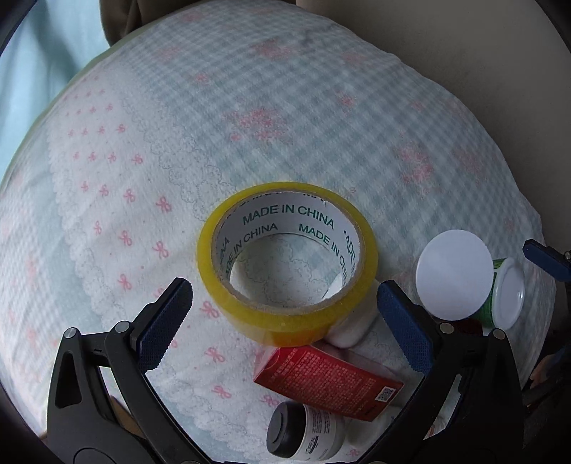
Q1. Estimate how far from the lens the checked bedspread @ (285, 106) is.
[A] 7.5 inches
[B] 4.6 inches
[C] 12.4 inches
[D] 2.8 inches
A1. A

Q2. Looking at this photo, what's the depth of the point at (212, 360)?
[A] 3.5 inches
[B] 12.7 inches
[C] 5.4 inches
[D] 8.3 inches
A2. C

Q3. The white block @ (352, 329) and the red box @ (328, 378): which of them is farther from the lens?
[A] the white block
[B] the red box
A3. A

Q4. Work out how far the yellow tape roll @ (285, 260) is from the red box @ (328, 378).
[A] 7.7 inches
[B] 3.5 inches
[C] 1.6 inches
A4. B

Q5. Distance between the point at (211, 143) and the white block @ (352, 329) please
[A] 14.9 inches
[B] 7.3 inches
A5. B

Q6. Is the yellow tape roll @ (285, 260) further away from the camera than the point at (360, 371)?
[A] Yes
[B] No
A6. A

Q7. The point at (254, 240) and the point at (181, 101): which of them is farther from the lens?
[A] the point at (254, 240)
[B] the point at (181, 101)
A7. B

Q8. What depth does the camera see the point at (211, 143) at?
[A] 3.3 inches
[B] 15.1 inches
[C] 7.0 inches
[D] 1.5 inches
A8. C

